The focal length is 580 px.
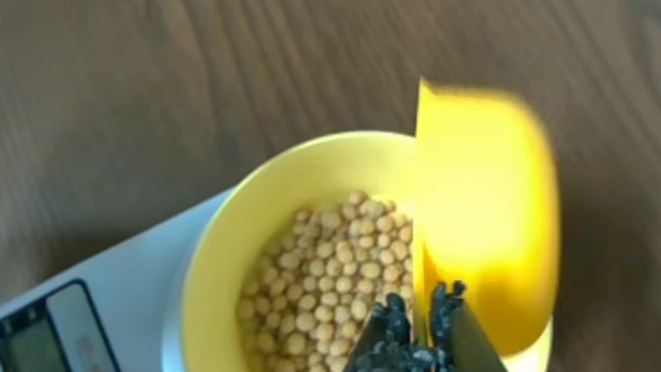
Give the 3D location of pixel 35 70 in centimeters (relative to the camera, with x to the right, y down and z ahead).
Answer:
(-14.9, -5.9, 31.3)

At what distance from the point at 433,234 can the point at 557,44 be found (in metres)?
0.24

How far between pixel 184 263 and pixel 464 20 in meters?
0.19

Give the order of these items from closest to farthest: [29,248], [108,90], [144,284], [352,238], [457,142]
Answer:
[457,142]
[352,238]
[144,284]
[29,248]
[108,90]

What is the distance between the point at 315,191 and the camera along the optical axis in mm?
234

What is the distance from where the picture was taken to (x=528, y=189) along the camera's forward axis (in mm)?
115

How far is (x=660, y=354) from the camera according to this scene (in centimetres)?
26.4

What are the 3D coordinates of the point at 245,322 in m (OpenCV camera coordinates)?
(-0.031, 0.052, 0.233)

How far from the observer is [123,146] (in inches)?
11.83

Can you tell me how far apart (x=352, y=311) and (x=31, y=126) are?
0.19 m

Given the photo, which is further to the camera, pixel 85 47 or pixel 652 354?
pixel 85 47

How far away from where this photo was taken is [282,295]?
0.764 ft

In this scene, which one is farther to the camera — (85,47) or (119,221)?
(85,47)

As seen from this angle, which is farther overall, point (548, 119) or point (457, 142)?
point (548, 119)

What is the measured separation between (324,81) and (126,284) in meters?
0.14

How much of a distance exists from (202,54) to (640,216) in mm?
243

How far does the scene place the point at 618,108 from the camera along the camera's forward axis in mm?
299

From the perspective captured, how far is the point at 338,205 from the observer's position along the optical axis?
24.0 centimetres

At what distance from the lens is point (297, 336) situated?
22.9 cm

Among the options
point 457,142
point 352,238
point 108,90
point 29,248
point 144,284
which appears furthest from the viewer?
point 108,90

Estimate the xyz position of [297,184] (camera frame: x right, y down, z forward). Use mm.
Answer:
(-12, -1, 223)

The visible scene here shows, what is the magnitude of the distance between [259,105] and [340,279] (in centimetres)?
11.5

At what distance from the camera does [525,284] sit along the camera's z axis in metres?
0.11
